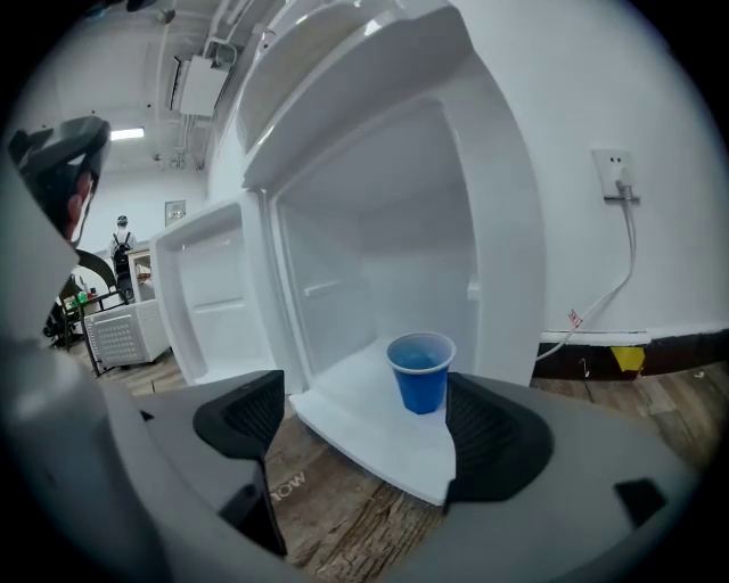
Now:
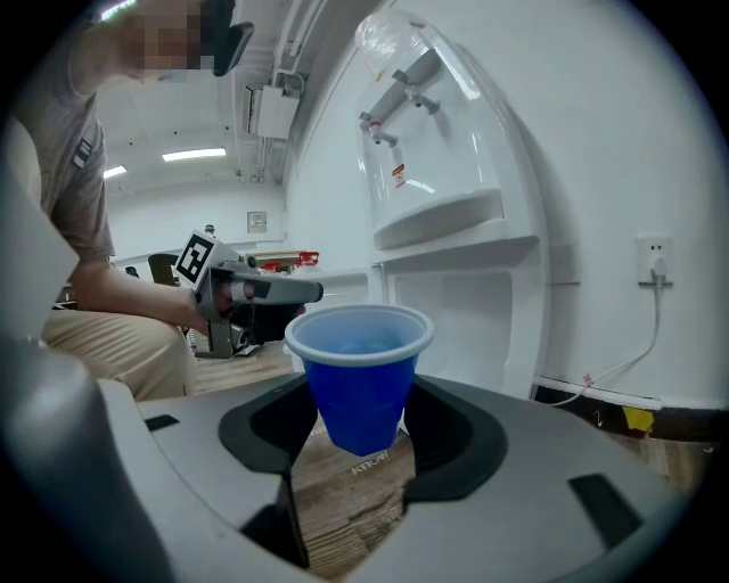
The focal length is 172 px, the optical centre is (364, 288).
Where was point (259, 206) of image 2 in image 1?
[178, 195]
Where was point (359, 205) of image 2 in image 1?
hidden
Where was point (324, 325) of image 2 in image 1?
moved
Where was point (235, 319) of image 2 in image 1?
out of view
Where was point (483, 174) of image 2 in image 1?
out of view
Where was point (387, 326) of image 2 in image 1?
moved
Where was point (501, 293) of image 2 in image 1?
[437, 211]
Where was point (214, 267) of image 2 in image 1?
out of view
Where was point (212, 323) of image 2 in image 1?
out of view
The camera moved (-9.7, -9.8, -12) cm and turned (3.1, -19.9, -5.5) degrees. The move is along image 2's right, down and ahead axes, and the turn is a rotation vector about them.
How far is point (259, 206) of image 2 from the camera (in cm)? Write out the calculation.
Same point in image 1: (178, 195)
Lens distortion: too large to triangulate
Depth ≈ 358.5 cm
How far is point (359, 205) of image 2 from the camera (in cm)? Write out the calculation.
Same point in image 1: hidden, so can't triangulate
Depth ≈ 92.6 cm
